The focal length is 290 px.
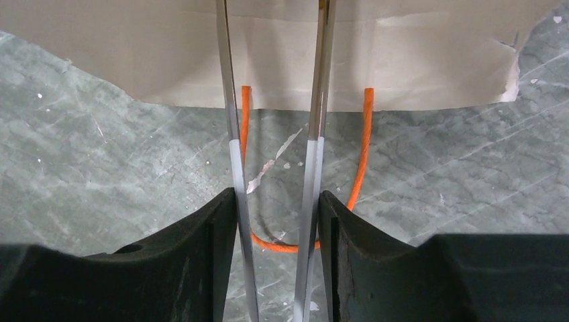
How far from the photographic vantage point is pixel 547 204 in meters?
0.175

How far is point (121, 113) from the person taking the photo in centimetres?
19.3

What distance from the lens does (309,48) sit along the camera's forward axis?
0.575ft

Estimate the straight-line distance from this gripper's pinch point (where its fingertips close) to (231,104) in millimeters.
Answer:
69

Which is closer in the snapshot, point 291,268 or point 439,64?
point 439,64

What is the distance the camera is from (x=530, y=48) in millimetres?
167

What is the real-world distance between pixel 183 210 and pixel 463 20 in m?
0.206

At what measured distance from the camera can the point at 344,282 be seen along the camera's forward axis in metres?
0.080

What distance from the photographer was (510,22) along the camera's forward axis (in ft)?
0.536

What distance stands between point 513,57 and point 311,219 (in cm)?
14.9

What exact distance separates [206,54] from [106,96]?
76 mm

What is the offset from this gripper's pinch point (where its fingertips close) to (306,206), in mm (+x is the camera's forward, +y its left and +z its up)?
(24, -16, -9)

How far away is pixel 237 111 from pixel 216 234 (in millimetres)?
100

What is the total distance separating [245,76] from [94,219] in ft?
0.479

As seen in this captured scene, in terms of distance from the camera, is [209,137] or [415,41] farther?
[209,137]

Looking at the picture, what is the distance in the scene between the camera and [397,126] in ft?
0.584

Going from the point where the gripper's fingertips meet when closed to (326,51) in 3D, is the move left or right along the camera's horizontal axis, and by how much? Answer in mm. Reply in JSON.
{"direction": "right", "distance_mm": 27}

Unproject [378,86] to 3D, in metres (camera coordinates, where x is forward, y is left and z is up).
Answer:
(0.174, -0.053, 0.044)

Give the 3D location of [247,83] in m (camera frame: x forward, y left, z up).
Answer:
(0.182, 0.026, 0.048)

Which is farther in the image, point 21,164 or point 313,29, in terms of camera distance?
point 21,164

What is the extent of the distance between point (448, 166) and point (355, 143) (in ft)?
0.192

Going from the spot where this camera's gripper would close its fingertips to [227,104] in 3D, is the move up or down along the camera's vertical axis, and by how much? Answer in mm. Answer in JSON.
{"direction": "up", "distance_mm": 53}

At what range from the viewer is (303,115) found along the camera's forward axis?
18.2 cm

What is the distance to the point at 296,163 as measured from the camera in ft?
0.610

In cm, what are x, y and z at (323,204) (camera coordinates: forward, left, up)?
(12.6, -1.4, -1.9)
